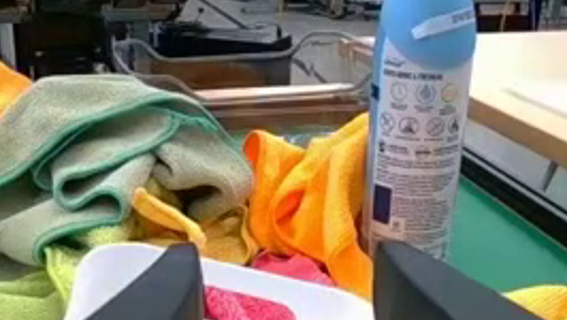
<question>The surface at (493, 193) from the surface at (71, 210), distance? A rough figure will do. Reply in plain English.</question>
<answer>Between the surface at (493, 193) and the surface at (71, 210), the distance is 40 cm.</answer>
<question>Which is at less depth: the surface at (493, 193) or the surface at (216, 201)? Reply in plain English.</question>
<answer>Looking at the surface at (493, 193) and the surface at (216, 201), the camera sits closer to the surface at (216, 201).</answer>
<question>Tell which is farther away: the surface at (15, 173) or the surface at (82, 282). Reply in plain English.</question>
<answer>Between the surface at (15, 173) and the surface at (82, 282), the object deeper in the scene is the surface at (15, 173).</answer>
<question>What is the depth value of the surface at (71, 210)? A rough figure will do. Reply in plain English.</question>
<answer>The depth of the surface at (71, 210) is 41 cm.</answer>
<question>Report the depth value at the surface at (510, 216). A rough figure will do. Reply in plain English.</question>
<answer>The surface at (510, 216) has a depth from the camera of 60 cm.</answer>
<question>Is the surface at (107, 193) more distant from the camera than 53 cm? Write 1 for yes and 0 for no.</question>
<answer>0</answer>
